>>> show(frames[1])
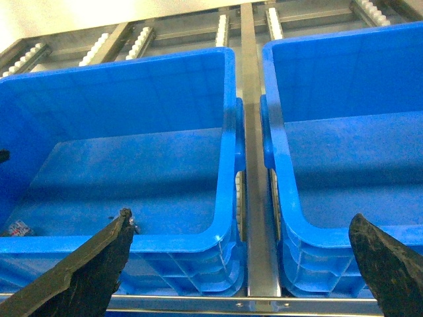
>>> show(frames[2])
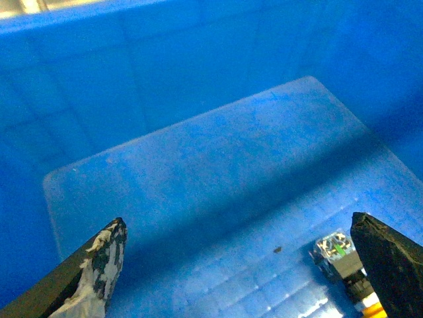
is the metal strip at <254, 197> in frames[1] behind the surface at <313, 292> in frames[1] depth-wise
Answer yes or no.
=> Yes
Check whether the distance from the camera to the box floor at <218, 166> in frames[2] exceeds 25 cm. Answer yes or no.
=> Yes
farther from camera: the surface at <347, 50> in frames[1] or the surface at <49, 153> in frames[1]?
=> The surface at <49, 153> in frames[1]
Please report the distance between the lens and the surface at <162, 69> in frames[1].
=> Approximately 42.6 cm
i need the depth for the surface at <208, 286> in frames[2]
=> Approximately 25.2 cm
